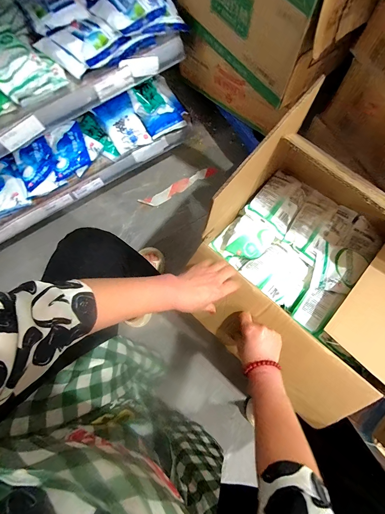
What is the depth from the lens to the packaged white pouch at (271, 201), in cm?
60.8
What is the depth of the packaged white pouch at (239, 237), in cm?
59.1
